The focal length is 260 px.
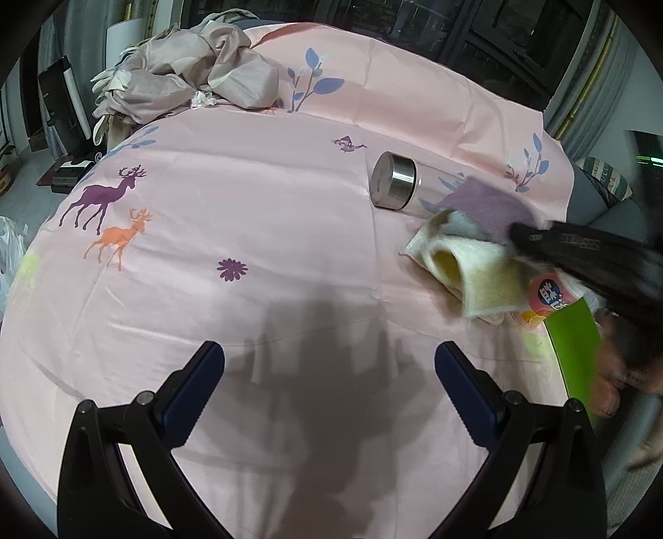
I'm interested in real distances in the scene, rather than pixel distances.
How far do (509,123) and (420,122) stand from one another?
26.8 cm

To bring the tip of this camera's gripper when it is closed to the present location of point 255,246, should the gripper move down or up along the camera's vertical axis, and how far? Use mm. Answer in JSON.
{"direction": "up", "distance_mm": 56}

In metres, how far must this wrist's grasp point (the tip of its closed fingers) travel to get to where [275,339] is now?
0.058

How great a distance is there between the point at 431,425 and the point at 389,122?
21.33 inches

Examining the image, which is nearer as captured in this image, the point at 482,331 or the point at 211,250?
the point at 211,250

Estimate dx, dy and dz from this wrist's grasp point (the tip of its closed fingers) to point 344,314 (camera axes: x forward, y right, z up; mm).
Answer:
(66, 10, 1)

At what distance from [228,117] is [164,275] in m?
0.314

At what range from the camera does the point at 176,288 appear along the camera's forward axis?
170mm

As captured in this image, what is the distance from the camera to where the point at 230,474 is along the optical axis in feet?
0.353

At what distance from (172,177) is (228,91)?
0.247 m

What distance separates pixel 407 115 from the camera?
455 millimetres

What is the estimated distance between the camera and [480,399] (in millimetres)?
66

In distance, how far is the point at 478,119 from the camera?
17.70 inches

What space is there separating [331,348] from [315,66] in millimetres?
518

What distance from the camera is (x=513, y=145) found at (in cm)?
46.5

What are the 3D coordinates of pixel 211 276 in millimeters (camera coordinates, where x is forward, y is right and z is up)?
(184, -95, -4)

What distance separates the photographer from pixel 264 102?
372 millimetres

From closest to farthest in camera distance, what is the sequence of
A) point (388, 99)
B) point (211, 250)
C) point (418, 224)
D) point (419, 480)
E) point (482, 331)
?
point (419, 480), point (211, 250), point (482, 331), point (418, 224), point (388, 99)

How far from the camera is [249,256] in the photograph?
0.205 m

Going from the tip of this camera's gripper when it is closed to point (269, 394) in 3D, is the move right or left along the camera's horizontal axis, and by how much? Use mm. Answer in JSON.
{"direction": "left", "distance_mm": 41}

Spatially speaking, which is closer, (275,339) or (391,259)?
(275,339)

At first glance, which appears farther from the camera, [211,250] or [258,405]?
[211,250]

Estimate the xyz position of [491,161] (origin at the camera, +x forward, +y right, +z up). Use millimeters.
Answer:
(494, 393, 272)

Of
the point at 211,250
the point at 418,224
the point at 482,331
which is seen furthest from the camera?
the point at 418,224

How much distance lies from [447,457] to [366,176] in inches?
12.92

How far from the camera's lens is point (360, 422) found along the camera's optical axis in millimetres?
150

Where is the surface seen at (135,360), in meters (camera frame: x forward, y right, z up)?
(0.129, -0.136, -0.061)
